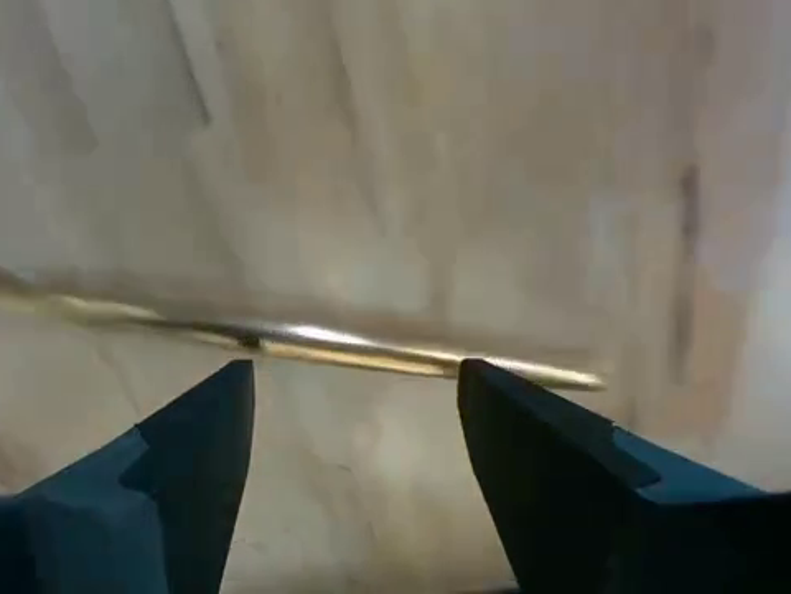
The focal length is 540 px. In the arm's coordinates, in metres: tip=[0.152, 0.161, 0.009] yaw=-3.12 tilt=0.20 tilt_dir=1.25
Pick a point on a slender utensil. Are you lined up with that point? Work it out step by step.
Slender utensil: pixel (290, 337)
Going straight down, the gripper lands at: (375, 355)
Offset right in the image ≈ -0.018 m
Offset up in the image ≈ 0.004 m
Image right, in the arm's axes = (cos(yaw), sin(yaw)) = (cos(-3.12), sin(-3.12)) = (-1.000, -0.022)
Image up, in the arm's axes = (-sin(yaw), cos(yaw)) = (0.022, -1.000)
Move = offset right × image right + offset up × image up = -0.018 × (-1.000, -0.022) + 0.004 × (0.022, -1.000) = (0.018, -0.004) m
Goal = tip + move = (0.152, 0.161) + (0.018, -0.004) = (0.170, 0.157) m
Length of the move = √(0.018² + (-0.004)²) = 0.018 m
Lined up (within 0.02 m)? 0.018 < 0.02, so yes
